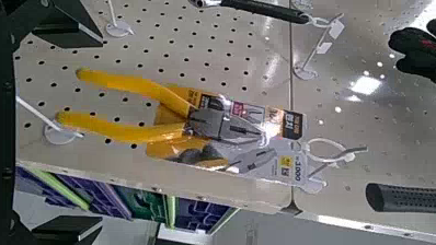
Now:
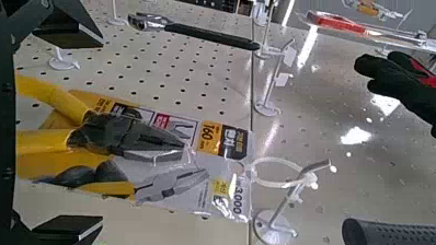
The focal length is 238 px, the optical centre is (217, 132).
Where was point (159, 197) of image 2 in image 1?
[246, 169]
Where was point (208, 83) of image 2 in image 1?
[251, 45]
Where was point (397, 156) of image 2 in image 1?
[418, 118]
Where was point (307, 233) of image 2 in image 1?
[334, 183]
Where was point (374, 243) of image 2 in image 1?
[388, 201]
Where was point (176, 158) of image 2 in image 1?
[254, 141]
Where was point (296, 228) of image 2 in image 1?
[327, 180]
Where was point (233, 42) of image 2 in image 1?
[285, 15]
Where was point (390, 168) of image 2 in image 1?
[410, 130]
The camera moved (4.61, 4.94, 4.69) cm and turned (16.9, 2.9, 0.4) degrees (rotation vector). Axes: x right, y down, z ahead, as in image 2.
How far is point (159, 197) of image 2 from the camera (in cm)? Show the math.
Same point in image 1: (246, 169)
Lens distortion: small
With the camera's turn undone = (246, 169) rotated by (-16.9, -2.9, -0.4) degrees = (236, 246)
Parallax in x = 236 - 159 = 77 px
Pixels from centre = 236 - 217 = 19 px
Depth = (focal length * move right - pixels from centre * move ahead) / parallax = (238 * 4.61 - 19 * 4.69) / 77 = (1097.18 - 89.11) / 77 = 1008.07 / 77 = 13.1 cm
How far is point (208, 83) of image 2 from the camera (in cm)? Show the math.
Same point in image 1: (251, 45)
Lens distortion: small
With the camera's turn undone = (251, 45) rotated by (-16.9, -2.9, -0.4) degrees = (237, 119)
Parallax in y = 119 - 83 = 36 px
Pixels from centre = 119 - 132 = -13 px
Depth = (focal length * move down - pixels from centre * move ahead) / parallax = (238 * 4.94 - (-13) * 4.69) / 36 = (1175.72 - (-60.97)) / 36 = 1236.69 / 36 = 34.4 cm
